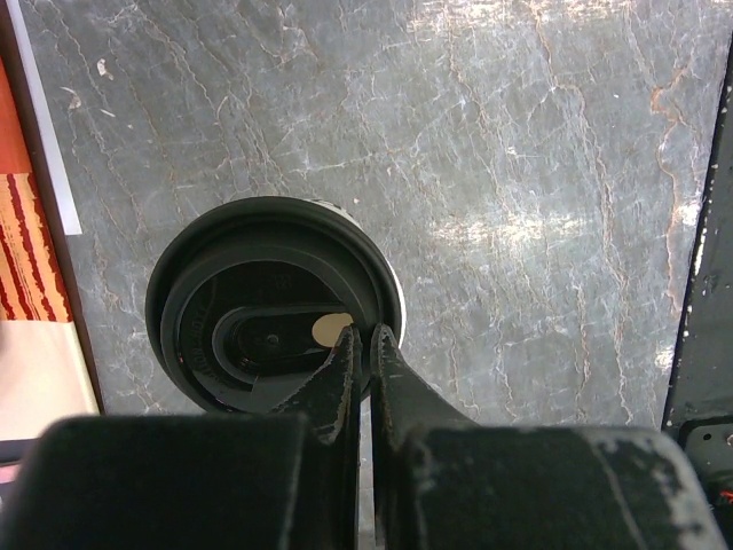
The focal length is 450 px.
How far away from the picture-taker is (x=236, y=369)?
15.5 cm

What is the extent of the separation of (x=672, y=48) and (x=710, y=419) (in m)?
0.263

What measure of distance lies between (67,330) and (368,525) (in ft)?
0.888

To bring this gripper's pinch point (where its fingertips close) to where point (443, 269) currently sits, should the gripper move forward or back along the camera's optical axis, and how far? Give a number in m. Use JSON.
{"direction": "forward", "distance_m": 0.140}

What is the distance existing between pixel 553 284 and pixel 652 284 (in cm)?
6.9

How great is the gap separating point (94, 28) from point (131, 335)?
18.1 centimetres

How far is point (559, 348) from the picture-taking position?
313 mm

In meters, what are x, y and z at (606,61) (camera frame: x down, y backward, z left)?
(-0.122, -0.253, -0.133)

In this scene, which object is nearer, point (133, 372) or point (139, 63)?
point (139, 63)

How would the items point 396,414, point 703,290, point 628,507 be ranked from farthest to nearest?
1. point 703,290
2. point 396,414
3. point 628,507

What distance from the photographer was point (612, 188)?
27.7 cm

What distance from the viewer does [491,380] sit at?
1.048 feet

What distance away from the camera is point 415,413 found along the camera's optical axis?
7.8 cm

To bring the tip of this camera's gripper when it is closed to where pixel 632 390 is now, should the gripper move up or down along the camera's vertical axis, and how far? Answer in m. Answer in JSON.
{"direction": "down", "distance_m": 0.065}

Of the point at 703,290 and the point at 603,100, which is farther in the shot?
the point at 703,290

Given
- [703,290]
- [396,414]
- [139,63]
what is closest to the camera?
[396,414]

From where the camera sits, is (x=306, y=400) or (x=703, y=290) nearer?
(x=306, y=400)

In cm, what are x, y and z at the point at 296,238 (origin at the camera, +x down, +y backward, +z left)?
(-1.2, -14.2, 2.4)

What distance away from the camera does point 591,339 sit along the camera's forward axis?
312mm

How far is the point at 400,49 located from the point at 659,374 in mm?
286

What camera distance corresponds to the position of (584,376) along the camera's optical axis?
322mm

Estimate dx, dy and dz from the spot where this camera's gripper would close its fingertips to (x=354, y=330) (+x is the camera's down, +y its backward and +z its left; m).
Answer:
(-0.002, 0.012, 0.004)

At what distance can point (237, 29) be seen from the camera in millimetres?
239

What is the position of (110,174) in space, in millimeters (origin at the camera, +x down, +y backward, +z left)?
(-60, -261, 154)

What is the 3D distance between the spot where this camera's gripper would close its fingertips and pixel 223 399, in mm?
58

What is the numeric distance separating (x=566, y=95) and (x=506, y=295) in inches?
4.95

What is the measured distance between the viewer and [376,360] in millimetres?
110
